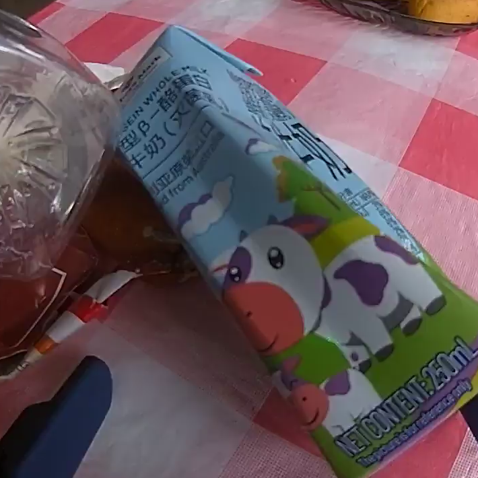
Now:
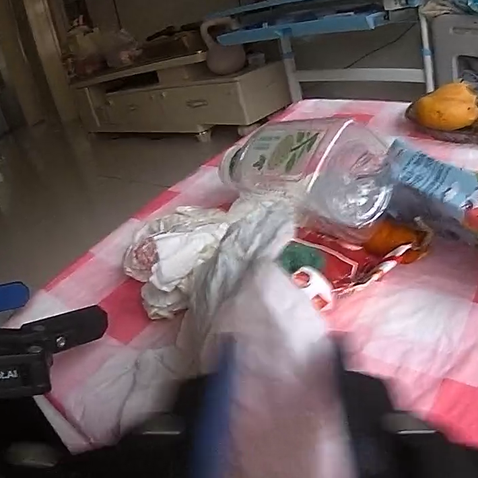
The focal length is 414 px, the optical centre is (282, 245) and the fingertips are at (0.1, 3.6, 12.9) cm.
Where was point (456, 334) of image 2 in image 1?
out of view
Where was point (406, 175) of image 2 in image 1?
[133, 134]
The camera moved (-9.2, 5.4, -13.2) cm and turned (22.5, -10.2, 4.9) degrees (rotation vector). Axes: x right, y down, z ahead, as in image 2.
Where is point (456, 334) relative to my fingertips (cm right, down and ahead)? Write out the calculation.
Match in image 1: out of view, so can't triangulate
Estimated depth ≈ 19.6 cm
Right of the camera ≈ 9.0 cm
Down from the camera ≈ 4.6 cm
Offset = (right, down, depth) - fingertips = (9.0, 4.6, 19.6) - (0.1, 3.6, 12.9) = (8.9, 1.0, 6.7) cm
If I closed now, would that point be between the fingertips? no
